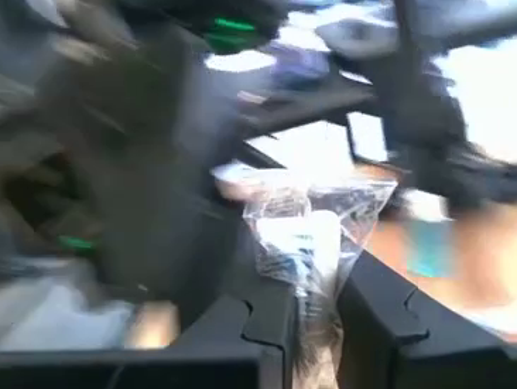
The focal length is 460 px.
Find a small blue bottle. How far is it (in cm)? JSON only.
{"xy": [427, 219], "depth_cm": 45.7}
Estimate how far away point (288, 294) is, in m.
0.073
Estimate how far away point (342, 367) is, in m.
0.082
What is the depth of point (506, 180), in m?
0.587
